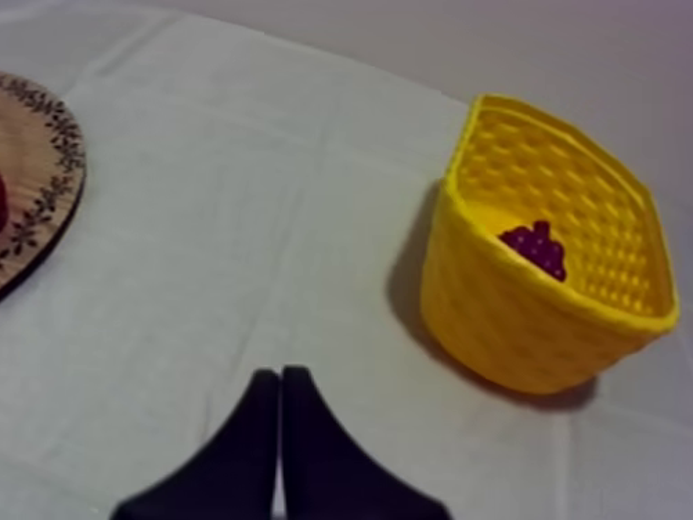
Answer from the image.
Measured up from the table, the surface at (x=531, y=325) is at 7.3 cm.
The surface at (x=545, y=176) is 5.8 cm above the table.
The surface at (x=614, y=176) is 9.6 cm above the table.
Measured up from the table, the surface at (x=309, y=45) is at 0.0 cm.
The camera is 25.7 cm above the table.
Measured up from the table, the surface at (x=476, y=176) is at 3.3 cm.
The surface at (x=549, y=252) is 4.9 cm above the table.
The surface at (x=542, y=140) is 8.5 cm above the table.
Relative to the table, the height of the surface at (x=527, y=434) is 0.0 cm.
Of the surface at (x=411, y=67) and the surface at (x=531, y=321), the surface at (x=411, y=67) is lower.
